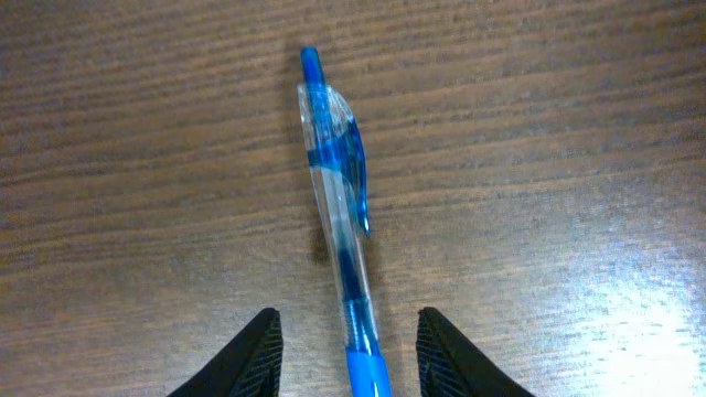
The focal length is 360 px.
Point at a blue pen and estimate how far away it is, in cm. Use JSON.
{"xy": [332, 137], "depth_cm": 10.2}
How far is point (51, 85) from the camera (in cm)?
11.6
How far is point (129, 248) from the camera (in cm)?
12.1
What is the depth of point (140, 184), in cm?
11.8
